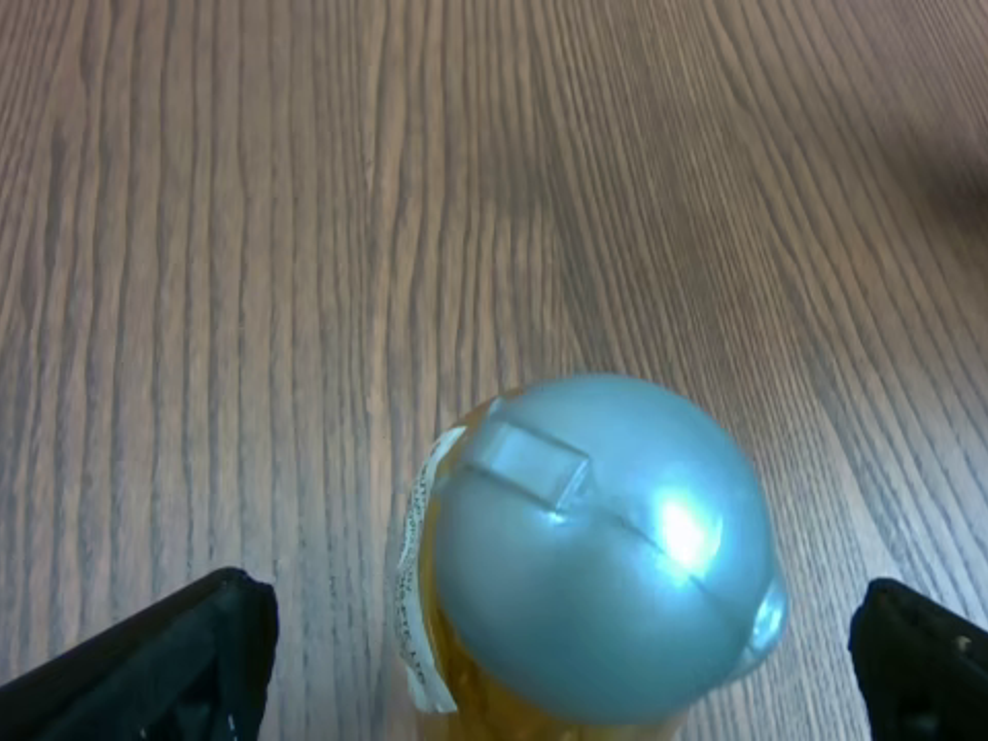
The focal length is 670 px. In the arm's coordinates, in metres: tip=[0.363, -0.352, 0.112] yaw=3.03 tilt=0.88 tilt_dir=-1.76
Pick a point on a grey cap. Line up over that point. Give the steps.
Grey cap: at (612, 583)
Going straight down, the gripper lands at: (551, 608)
Error right in the picture ≈ 0.001 m
Error up in the picture ≈ -0.002 m
Picture right, in the arm's axes = (cos(yaw), sin(yaw)) = (cos(3.03), sin(3.03)) = (-0.994, 0.111)
Picture up, in the arm's axes = (-sin(yaw), cos(yaw)) = (-0.111, -0.994)
Move = error right × picture right + error up × picture up = 0.001 × (-0.994, 0.111) + (-0.002) × (-0.111, -0.994) = (-0.001, 0.002) m
New position = tip + move = (0.363, -0.352) + (-0.001, 0.002) = (0.362, -0.350) m
Distance to move = √((-0.001)² + 0.002²) = 0.002 m
Lined up before moving (within 0.02 m)? 0.002 < 0.02, so yes
